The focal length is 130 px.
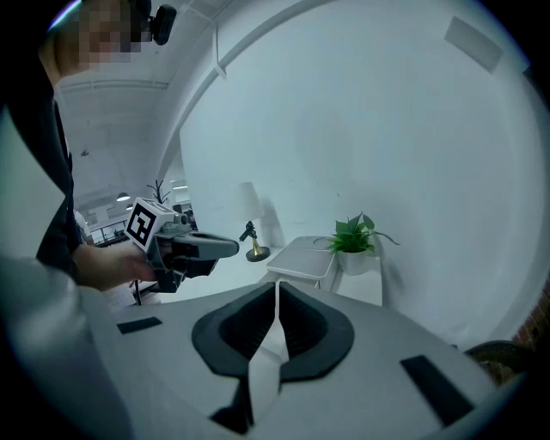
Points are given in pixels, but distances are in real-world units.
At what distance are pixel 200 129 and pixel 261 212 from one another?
1076 millimetres

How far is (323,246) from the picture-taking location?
1.528ft

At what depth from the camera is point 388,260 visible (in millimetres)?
413

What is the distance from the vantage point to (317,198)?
0.537 m

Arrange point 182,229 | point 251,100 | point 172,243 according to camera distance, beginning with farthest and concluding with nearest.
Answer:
1. point 251,100
2. point 182,229
3. point 172,243

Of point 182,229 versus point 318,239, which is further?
point 318,239

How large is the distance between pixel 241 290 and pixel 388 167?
54.5 cm

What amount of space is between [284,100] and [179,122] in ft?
4.886

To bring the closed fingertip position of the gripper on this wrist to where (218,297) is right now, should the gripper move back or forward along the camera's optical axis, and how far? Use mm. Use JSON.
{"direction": "back", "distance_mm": 31}

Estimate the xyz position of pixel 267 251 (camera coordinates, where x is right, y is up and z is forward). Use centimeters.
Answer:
(-4.5, -17.0, 68.0)

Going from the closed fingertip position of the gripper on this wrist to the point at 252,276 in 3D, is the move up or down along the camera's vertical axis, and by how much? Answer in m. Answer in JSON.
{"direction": "down", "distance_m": 0.188}

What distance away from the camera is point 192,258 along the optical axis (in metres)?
0.183

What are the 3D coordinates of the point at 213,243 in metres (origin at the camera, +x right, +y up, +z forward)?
(-0.100, -0.038, 0.194)

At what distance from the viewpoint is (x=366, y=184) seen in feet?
1.342

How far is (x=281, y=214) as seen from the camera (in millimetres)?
675

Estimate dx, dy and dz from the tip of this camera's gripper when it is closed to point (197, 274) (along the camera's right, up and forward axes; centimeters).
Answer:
(-14.9, -5.6, 11.5)

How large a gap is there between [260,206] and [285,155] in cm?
27.3

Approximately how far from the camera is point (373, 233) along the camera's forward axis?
0.341 meters

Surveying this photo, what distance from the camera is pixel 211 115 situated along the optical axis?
0.817 meters

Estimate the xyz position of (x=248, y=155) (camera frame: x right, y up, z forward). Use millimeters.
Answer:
(-159, 372, 701)

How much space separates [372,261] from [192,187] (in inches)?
66.80

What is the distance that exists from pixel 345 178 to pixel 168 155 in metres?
2.796

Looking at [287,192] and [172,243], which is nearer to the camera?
[172,243]

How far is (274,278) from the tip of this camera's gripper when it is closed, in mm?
348

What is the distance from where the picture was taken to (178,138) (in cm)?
144.1

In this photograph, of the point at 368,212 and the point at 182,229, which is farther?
the point at 368,212

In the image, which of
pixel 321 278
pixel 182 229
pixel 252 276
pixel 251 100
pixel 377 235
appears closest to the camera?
pixel 182 229
